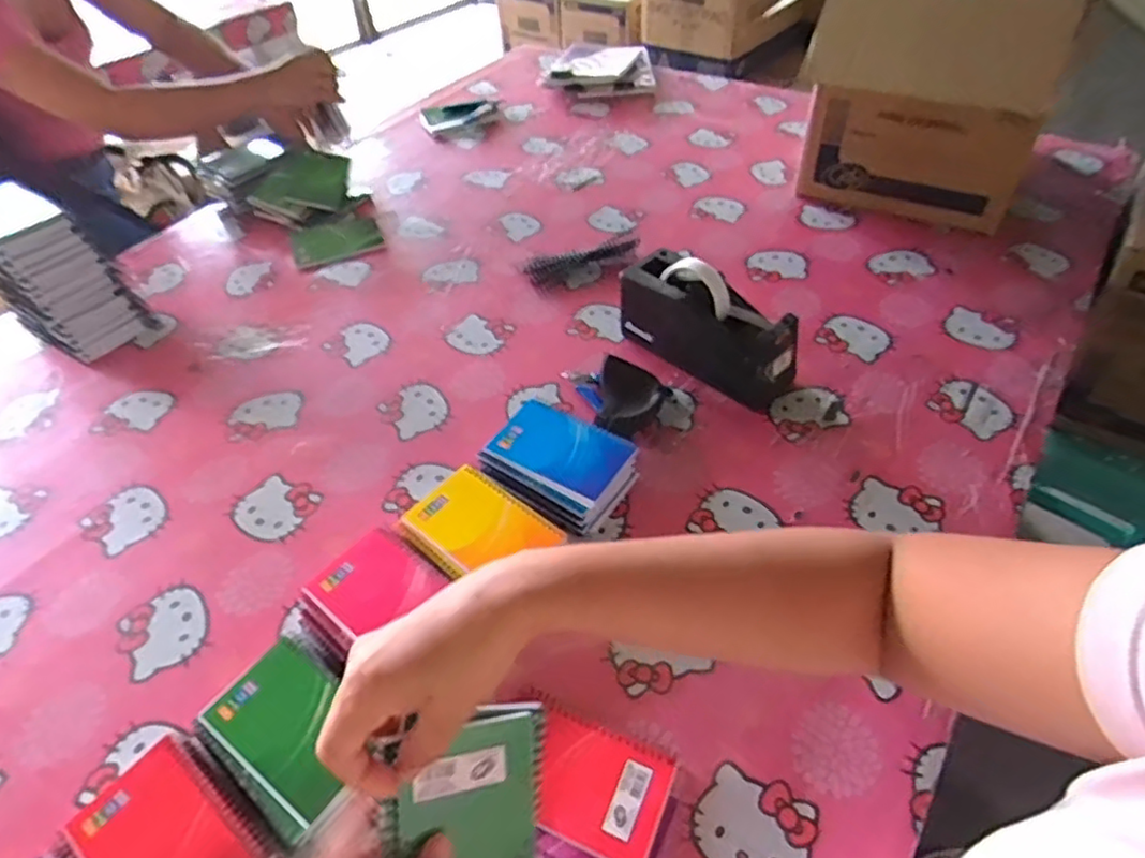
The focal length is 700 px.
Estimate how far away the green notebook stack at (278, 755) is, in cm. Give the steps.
Edges: (235, 680), (339, 792)
True size: about 11.6 cm
Apparent size = sqrt((339 - 235)^2 + (792 - 680)^2) = 153 px
Distance from the camera = focal length * true size / apparent size = 700 * 11.6 / 153 = 53.1 cm
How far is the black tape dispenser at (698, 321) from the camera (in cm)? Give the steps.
Edges: (622, 273), (795, 377)
True size: about 22.3 cm
Apparent size = sqrt((795 - 622)^2 + (377 - 273)^2) = 202 px
Distance from the camera = focal length * true size / apparent size = 700 * 22.3 / 202 = 77.3 cm
